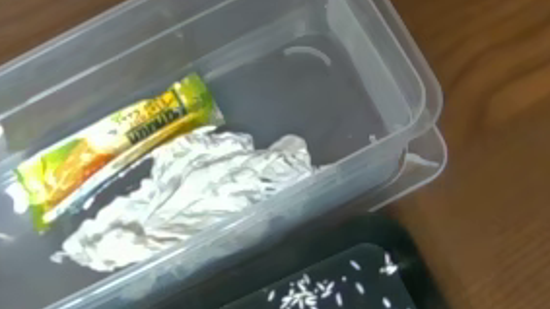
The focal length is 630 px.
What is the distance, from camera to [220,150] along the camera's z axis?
0.383 m

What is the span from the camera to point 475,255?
14.33 inches

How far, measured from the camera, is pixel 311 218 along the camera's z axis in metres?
0.370

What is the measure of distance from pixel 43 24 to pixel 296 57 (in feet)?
0.616

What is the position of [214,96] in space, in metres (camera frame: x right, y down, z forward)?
(-0.039, -0.037, 0.404)

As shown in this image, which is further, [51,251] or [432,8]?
[432,8]

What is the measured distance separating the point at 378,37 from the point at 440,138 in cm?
9.1

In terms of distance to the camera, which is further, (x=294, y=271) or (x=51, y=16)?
(x=51, y=16)

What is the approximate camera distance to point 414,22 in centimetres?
41.6

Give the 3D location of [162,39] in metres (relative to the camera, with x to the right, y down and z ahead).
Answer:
(-0.064, -0.065, 0.359)

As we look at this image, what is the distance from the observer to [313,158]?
38.6 centimetres

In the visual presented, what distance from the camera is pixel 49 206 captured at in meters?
0.378

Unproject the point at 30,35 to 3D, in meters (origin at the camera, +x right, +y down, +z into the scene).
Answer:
(-0.177, -0.085, 0.449)

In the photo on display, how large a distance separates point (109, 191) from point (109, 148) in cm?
2.6

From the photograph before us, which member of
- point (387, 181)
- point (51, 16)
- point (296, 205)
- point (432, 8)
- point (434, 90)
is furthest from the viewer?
point (51, 16)

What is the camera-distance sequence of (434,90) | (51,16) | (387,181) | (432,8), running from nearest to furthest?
1. (434,90)
2. (387,181)
3. (432,8)
4. (51,16)

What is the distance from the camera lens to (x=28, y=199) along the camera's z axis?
0.380 meters

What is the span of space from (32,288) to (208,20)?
0.198 metres

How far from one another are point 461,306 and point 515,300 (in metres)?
0.030

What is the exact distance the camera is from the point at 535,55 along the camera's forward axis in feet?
1.307

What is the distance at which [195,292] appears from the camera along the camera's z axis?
1.214 feet

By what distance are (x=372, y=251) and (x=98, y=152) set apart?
0.176 meters

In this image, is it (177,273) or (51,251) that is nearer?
(177,273)
